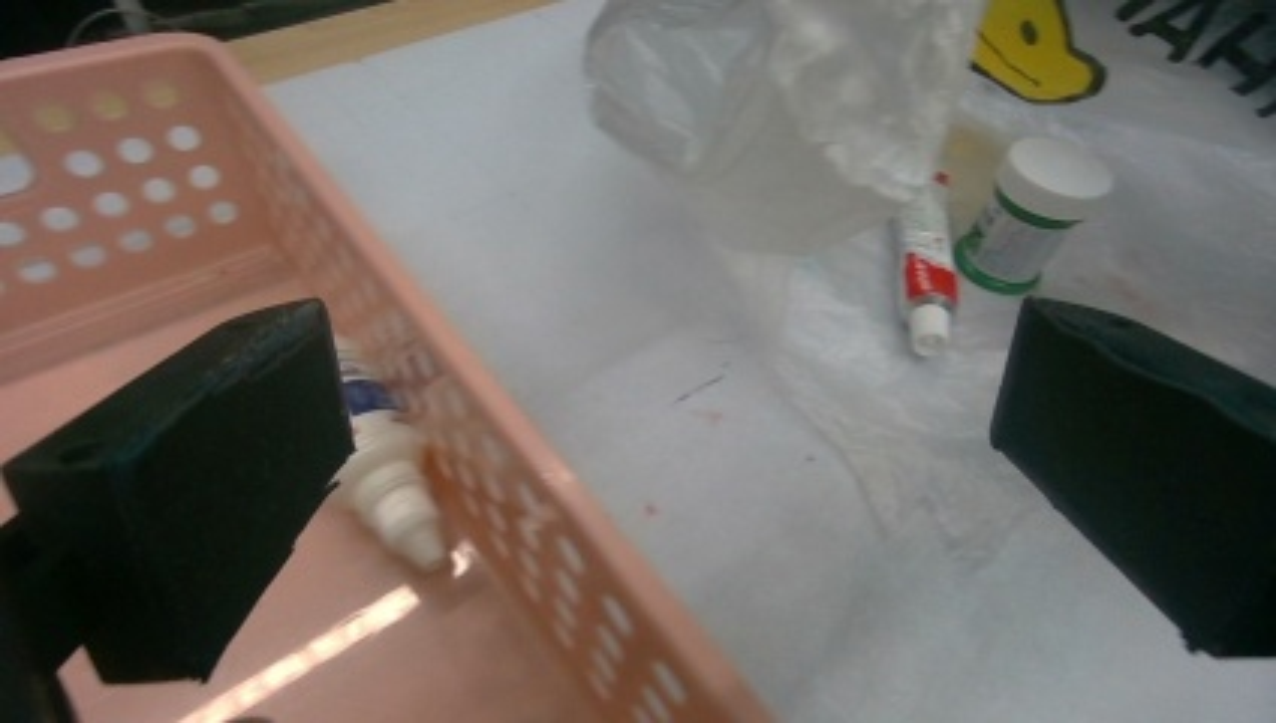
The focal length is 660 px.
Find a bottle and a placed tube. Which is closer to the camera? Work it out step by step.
Bottle: pixel (383, 480), depth ≈ 18.2 cm
Placed tube: pixel (919, 227), depth ≈ 29.2 cm
Comparison: 18.2 < 29.2
Answer: bottle
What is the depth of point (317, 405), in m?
0.078
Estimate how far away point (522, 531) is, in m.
0.153
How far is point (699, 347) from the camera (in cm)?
25.4
